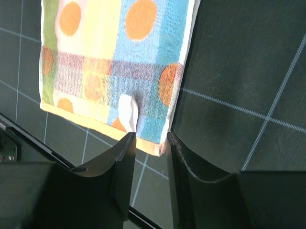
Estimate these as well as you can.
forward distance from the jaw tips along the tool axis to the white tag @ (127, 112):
0.061 meters
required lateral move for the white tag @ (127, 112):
Left
